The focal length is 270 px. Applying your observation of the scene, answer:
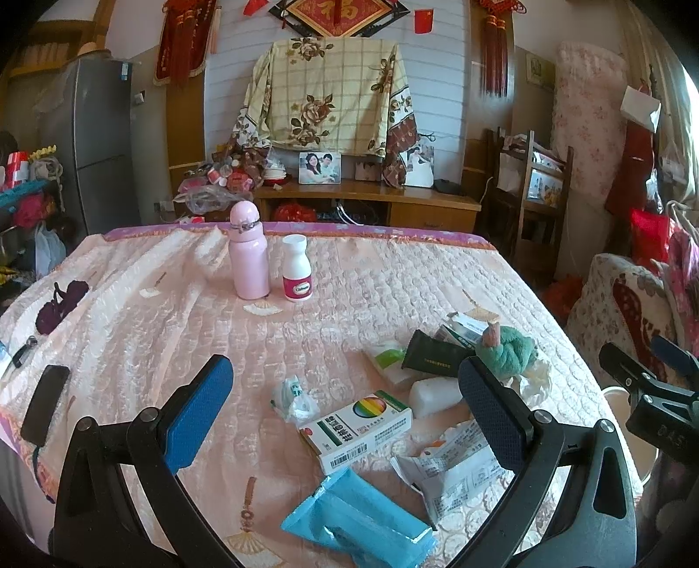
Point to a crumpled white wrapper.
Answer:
(294,398)

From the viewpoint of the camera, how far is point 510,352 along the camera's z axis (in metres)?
0.23

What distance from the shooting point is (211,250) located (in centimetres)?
60.2

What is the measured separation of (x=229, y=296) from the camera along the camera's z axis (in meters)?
0.45

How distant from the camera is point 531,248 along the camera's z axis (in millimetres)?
1239

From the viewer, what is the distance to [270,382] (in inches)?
11.94

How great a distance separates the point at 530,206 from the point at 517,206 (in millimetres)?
82

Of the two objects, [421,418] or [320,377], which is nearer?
[421,418]

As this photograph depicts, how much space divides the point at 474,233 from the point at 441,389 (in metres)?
1.69

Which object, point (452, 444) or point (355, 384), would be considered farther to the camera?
point (355, 384)

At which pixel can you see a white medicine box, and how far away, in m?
(356, 431), 0.217 m

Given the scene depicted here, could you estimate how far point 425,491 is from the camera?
0.17 meters

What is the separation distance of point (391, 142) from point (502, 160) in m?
0.71

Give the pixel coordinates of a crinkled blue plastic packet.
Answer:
(358, 520)

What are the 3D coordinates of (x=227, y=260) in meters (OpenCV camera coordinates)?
(-0.266, -0.056, 0.565)

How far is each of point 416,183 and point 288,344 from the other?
1510 mm

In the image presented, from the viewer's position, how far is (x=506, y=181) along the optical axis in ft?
4.32

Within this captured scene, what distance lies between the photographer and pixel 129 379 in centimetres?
26.6

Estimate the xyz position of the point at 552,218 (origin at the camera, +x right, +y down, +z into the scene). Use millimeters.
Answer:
(1240, -401, 1223)

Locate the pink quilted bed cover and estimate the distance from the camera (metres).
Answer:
(131, 306), 0.402 metres

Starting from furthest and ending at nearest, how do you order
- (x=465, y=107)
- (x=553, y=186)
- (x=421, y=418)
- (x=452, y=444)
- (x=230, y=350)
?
(x=465, y=107) > (x=553, y=186) > (x=230, y=350) > (x=421, y=418) > (x=452, y=444)
